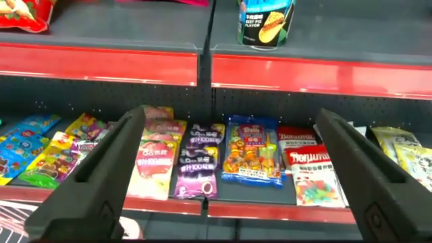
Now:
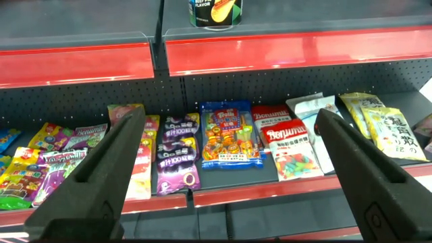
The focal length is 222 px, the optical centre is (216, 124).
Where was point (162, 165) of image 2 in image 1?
[182, 170]
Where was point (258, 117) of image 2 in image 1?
[283, 137]
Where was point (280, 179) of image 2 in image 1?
[298, 204]
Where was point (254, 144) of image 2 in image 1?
[275, 163]
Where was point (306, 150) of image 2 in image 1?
[329, 179]
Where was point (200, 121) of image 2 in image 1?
[225, 132]
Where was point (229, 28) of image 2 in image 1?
[273, 49]
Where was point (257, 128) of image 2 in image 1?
[281, 148]
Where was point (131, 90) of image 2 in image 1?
[164, 94]
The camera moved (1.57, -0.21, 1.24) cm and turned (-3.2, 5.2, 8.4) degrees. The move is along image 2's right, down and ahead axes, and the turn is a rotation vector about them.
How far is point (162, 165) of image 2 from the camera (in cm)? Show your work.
Match in image 1: (182, 170)
Lens distortion: small
With the camera's turn undone = (182, 170) rotated by (3.2, -5.2, -8.4) degrees = (168, 164)
Shift in x = 168 − 162 = 6 px, too small to triangulate
Depth by eye ≈ 60.7 cm
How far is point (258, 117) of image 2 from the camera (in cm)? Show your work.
Match in image 1: (283, 137)
Lens distortion: small
With the camera's turn undone = (283, 137) rotated by (3.2, -5.2, -8.4) degrees = (262, 116)
Shift in x = 262 − 258 = 4 px, too small to triangulate
Depth by eye ≈ 71.9 cm
